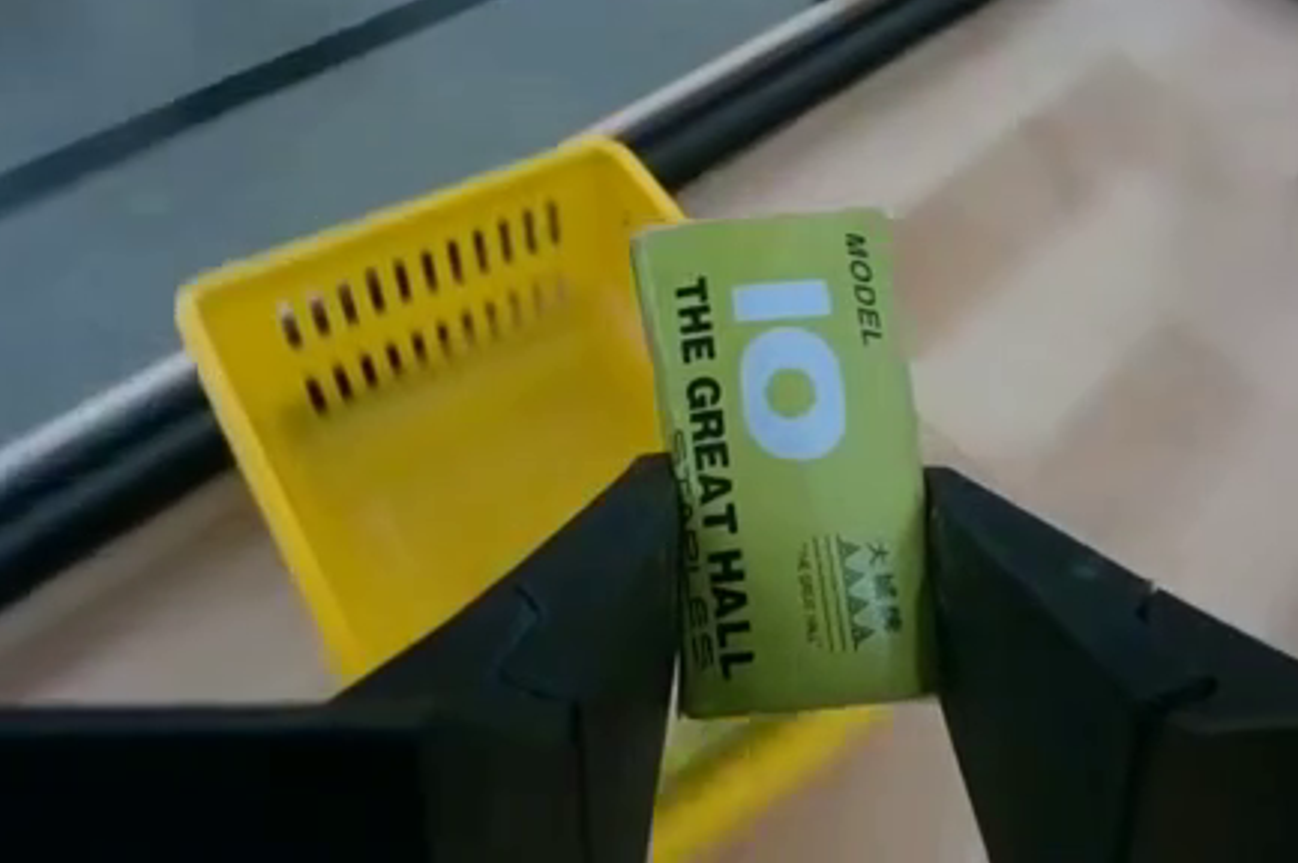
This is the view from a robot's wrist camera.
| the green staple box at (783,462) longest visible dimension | 5.0 centimetres |
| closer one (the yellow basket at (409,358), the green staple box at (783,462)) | The green staple box |
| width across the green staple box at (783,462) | 2.5 centimetres |
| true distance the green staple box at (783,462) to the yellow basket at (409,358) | 20.5 centimetres |
